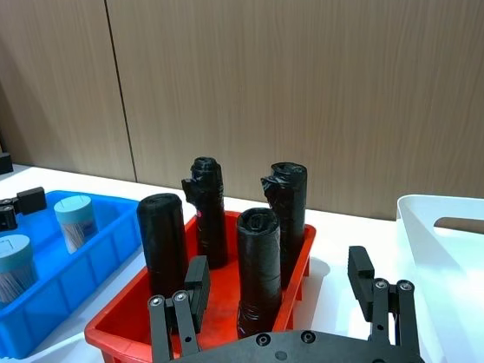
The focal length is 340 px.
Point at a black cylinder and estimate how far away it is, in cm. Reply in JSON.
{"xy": [258, 223], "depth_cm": 31.6}
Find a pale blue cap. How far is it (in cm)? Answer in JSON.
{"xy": [75, 210], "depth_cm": 49.0}
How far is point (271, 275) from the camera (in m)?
0.32
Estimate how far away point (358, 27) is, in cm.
51.9
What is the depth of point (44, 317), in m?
0.38
